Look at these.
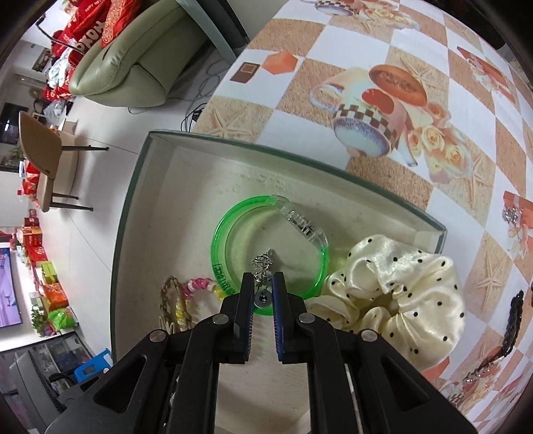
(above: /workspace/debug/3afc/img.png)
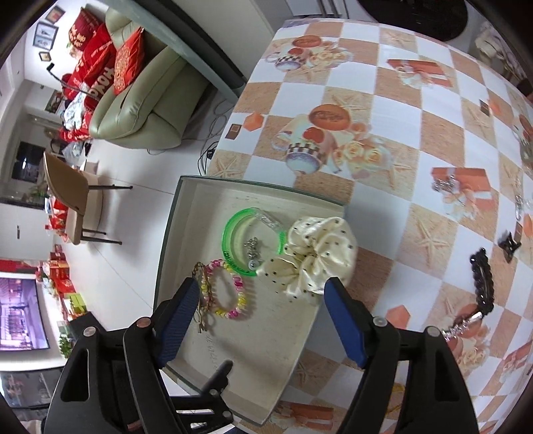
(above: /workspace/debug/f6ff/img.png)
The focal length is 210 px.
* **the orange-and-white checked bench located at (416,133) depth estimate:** 16.8 cm
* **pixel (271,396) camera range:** 20.7 cm
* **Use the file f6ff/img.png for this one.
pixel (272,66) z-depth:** 25.6 cm
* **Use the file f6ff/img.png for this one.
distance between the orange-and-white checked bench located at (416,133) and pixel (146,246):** 139.9 cm
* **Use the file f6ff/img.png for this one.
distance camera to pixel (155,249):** 114.7 cm
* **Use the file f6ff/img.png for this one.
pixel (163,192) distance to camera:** 116.3 cm
